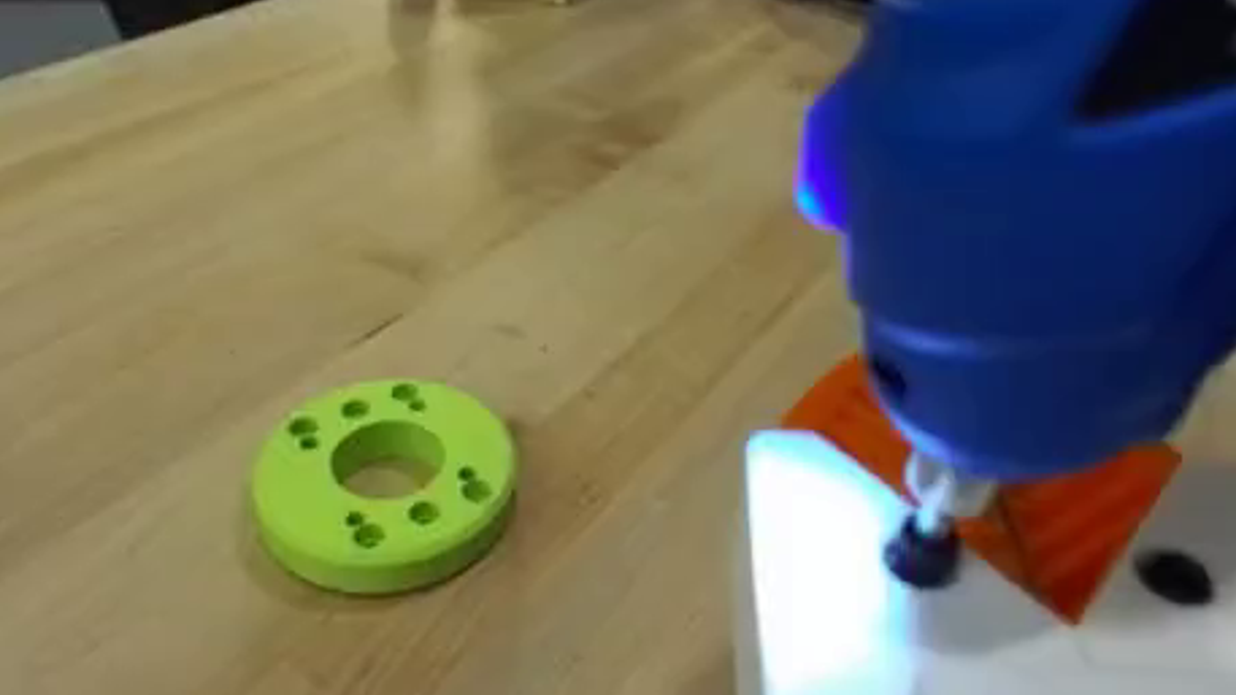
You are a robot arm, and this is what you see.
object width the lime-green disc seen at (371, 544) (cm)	8.7
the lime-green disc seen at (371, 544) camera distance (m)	0.326
